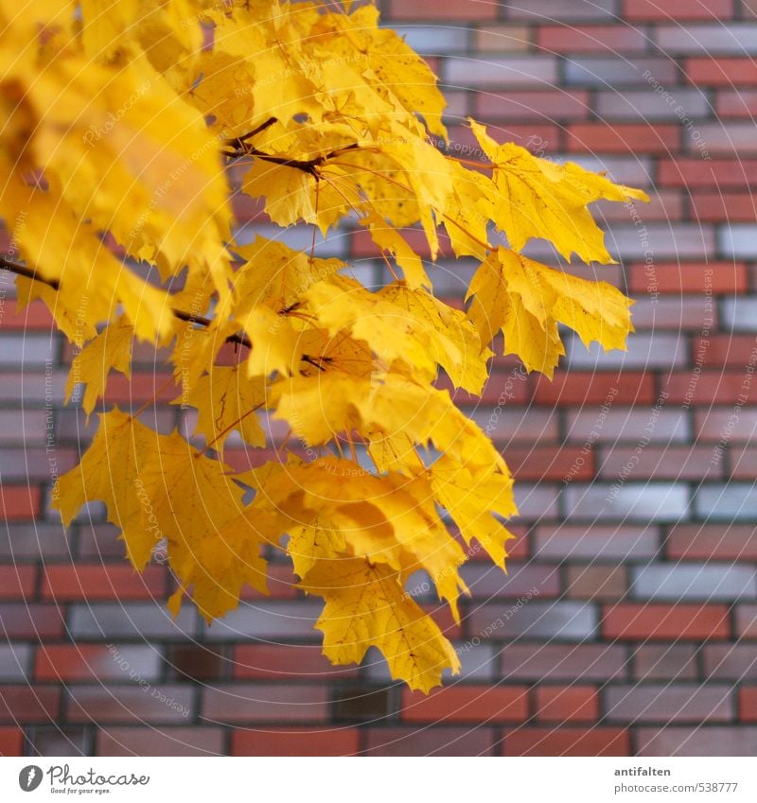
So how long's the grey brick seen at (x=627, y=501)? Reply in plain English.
That's around 0.8ft.
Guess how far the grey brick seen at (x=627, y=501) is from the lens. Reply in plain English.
The depth is 7.2ft.
